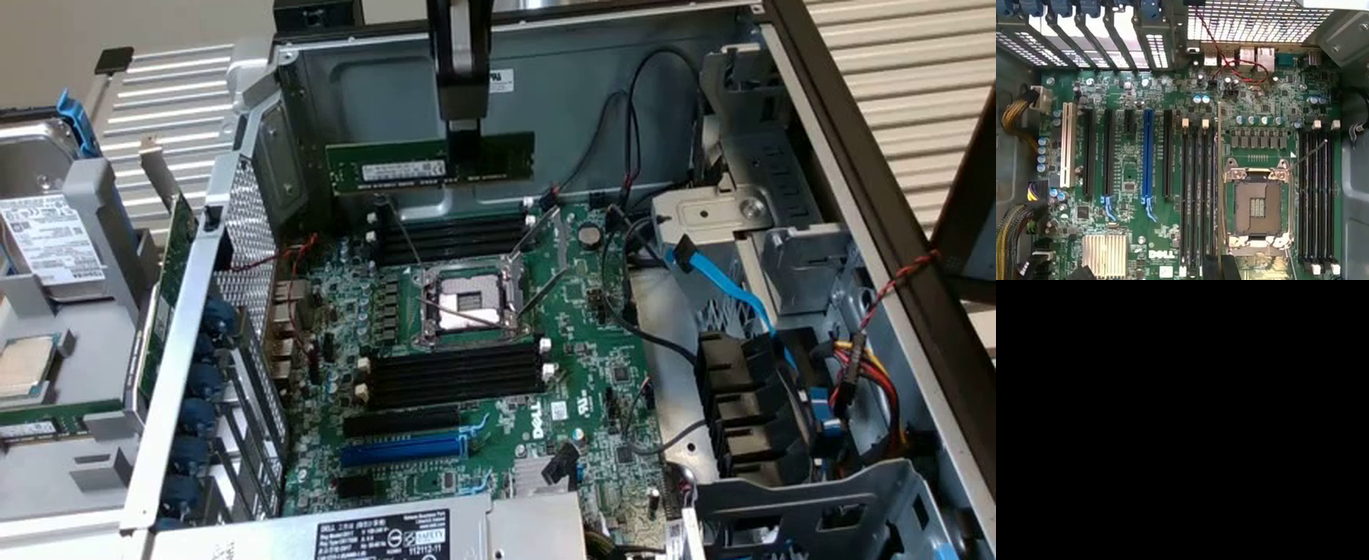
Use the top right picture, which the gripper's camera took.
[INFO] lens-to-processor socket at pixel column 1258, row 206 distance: 32.1 cm
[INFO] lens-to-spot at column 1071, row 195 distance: 32.5 cm
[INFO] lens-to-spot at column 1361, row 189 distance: 29.6 cm
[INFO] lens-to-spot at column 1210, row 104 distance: 33.1 cm
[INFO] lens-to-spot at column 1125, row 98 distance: 33.3 cm
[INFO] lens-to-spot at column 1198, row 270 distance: 31.3 cm
